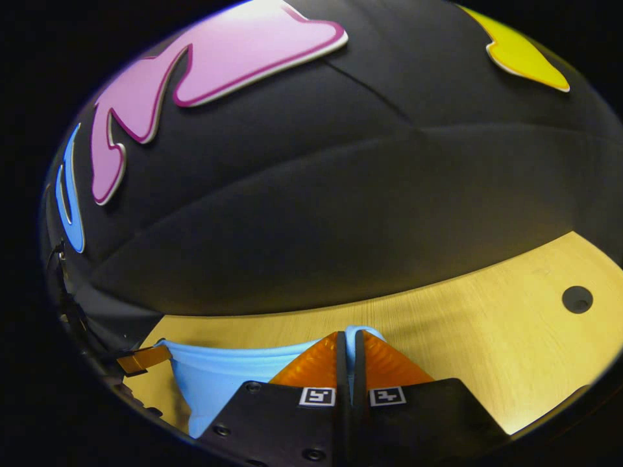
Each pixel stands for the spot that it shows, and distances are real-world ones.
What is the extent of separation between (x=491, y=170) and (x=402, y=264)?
15.9cm

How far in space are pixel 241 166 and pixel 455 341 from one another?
0.29 metres

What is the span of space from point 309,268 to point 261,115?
189 mm

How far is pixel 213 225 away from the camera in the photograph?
20.3 cm

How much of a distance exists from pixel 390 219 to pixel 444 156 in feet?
0.28

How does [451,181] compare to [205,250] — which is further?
[205,250]

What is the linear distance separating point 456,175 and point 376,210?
3.31 inches

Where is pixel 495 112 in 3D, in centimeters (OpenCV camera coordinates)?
(15.1, -12.6, 9.4)

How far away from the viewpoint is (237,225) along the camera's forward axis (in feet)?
0.66

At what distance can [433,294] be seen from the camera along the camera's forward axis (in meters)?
0.24

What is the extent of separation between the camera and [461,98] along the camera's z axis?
0.10m

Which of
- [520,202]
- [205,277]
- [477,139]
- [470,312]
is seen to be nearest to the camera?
[477,139]

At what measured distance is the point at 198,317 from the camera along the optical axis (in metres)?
0.42

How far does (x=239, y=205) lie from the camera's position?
0.610 feet

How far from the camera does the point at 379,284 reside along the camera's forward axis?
25.7cm

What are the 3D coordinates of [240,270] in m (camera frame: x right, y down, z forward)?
(-0.093, 0.052, 0.252)

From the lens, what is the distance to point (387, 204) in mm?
174

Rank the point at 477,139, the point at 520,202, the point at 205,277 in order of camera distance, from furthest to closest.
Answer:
the point at 205,277 → the point at 520,202 → the point at 477,139

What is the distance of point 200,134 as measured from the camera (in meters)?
0.14

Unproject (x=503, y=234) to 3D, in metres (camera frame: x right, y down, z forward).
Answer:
(0.236, -0.001, 0.176)

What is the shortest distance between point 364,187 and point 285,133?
8.1 centimetres

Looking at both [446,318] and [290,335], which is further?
[290,335]
